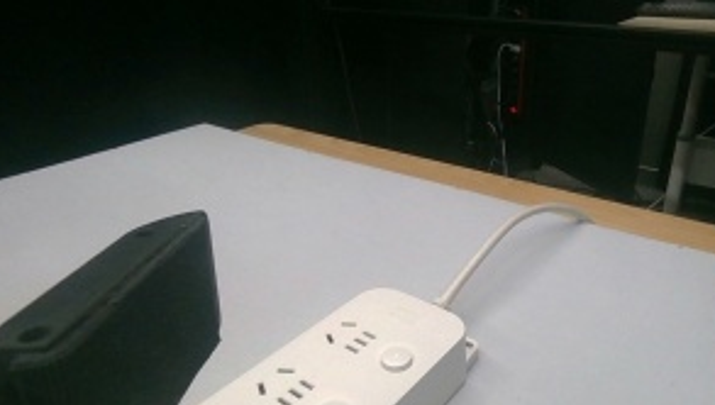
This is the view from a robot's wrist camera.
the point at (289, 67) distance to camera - 1.46 m
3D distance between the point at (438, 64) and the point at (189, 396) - 1.52 m
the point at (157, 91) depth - 1.13 m
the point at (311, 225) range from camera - 0.45 m
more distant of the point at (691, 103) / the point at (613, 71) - The point at (613, 71)
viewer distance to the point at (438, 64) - 1.66 m
